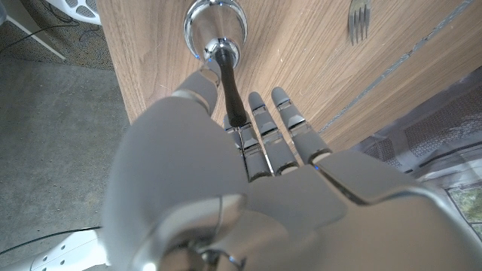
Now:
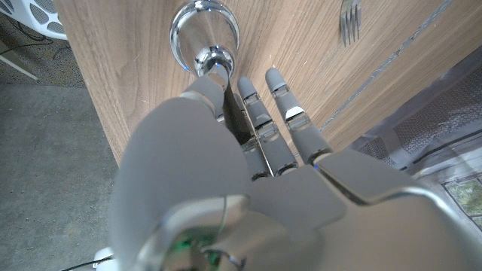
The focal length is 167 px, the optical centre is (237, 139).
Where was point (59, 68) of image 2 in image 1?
[83, 50]
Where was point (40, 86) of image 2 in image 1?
[66, 66]
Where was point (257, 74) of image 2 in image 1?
[265, 67]
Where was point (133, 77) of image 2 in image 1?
[154, 64]
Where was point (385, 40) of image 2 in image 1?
[397, 40]
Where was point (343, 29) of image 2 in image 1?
[351, 28]
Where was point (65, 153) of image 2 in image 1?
[87, 129]
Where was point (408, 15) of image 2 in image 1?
[422, 16]
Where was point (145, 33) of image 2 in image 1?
[166, 25]
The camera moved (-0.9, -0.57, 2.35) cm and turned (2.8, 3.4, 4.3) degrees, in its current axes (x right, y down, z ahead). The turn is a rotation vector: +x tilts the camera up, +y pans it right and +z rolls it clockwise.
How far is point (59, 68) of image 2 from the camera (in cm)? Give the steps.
Same point in image 1: (83, 50)
Lens distortion: small, but non-square pixels can throw off triangulation
Depth ≈ 98.2 cm
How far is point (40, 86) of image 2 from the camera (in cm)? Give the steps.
Same point in image 1: (66, 66)
Lens distortion: small, but non-square pixels can throw off triangulation
Depth ≈ 101.8 cm
